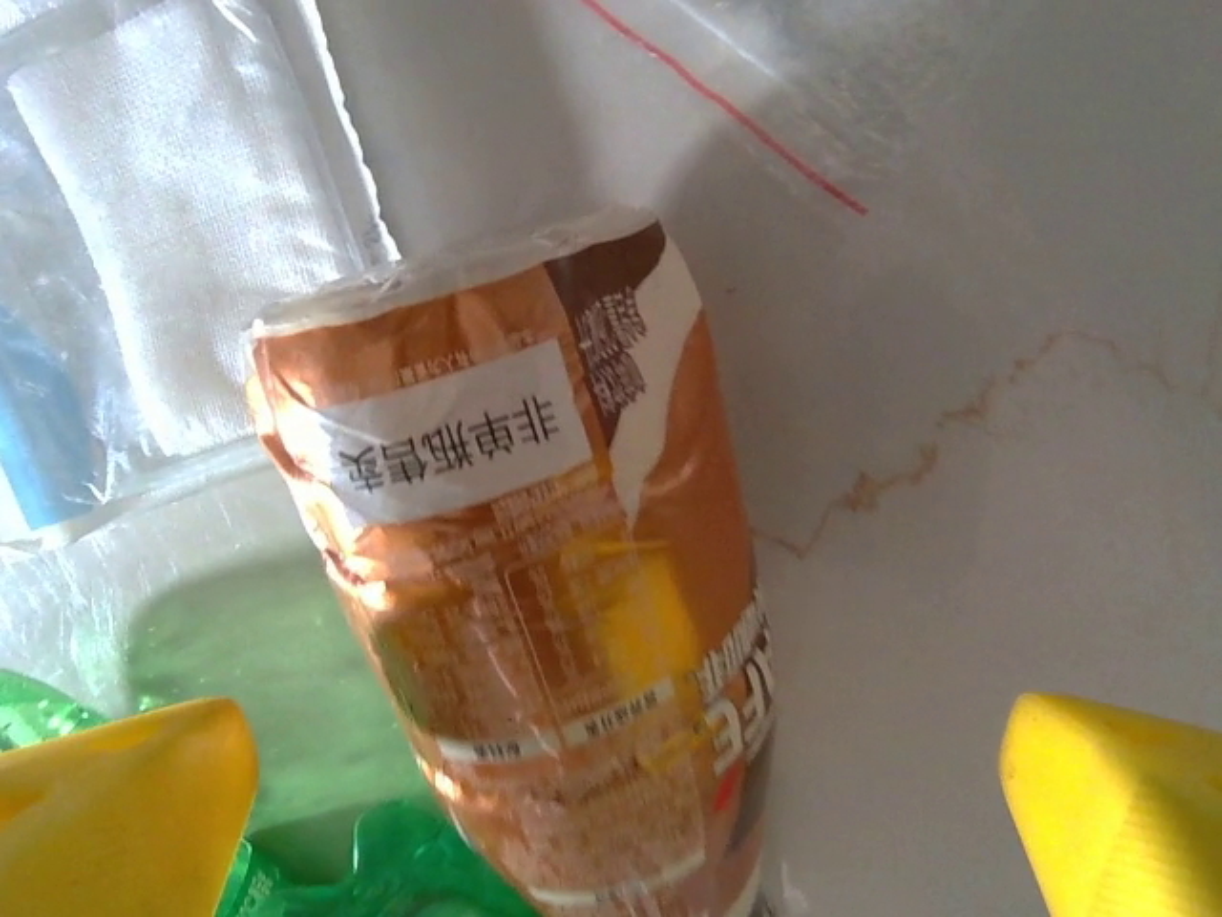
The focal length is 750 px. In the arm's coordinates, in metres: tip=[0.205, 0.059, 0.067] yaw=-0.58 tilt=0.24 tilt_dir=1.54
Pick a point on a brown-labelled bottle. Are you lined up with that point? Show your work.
Brown-labelled bottle: pixel (554, 629)
Where the gripper would land: (624, 736)
Gap right in the image ≈ -0.007 m
Gap up in the image ≈ 0.017 m
Image right, in the arm's axes = (cos(yaw), sin(yaw)) = (cos(-0.58), sin(-0.58)) = (0.836, -0.548)
Image up, in the arm's axes = (-sin(yaw), cos(yaw)) = (0.548, 0.836)
Move = gap right · image right + gap up · image up = -0.007 · (0.836, -0.548) + 0.017 · (0.548, 0.836) = (0.003, 0.018) m
Target = tip + move = (0.205, 0.059) + (0.003, 0.018) = (0.208, 0.077) m
Length of the move = √(0.003² + 0.018²) = 0.018 m
Lined up (within 0.02 m)? 0.018 < 0.02, so yes
